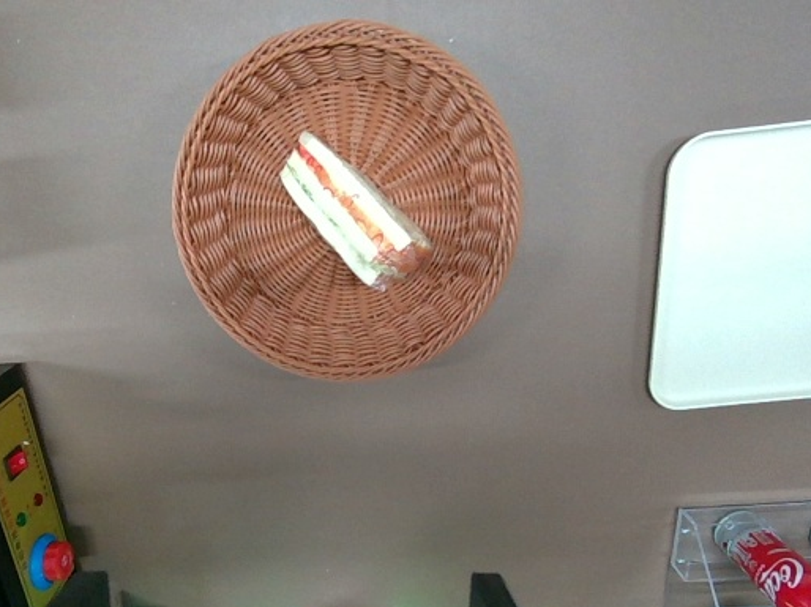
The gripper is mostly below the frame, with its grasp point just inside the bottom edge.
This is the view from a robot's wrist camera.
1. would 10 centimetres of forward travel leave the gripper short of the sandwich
yes
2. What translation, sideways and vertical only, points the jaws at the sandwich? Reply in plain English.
2.4 centimetres right and 13.1 centimetres up in the gripper's own frame.
